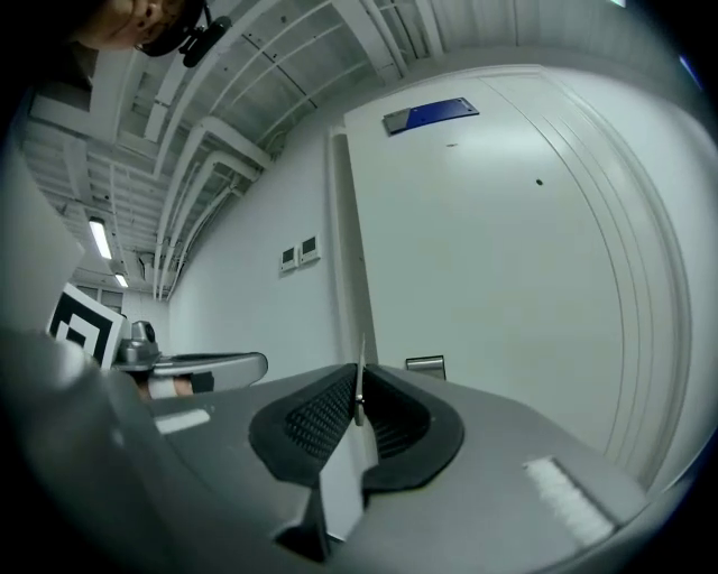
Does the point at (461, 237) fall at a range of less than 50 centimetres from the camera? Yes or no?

yes

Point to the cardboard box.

I can't spot any cardboard box.

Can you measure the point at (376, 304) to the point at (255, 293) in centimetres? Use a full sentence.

Taking depth into account, the point at (376, 304) and the point at (255, 293) are 61.6 centimetres apart.

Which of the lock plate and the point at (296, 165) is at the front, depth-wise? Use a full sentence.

Comparing how far the lock plate and the point at (296, 165) are from the camera, the nearer is the lock plate.

